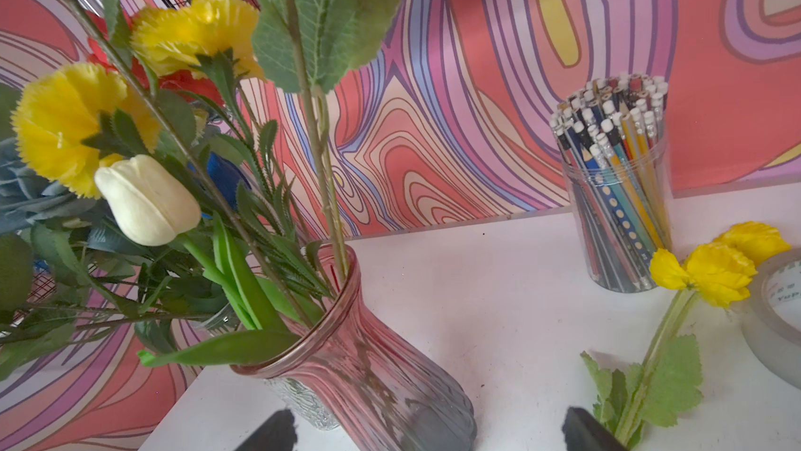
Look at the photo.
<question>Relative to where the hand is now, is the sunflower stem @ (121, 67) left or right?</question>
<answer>Left</answer>
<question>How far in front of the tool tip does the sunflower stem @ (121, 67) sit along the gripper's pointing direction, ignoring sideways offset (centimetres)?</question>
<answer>13.7 centimetres</answer>
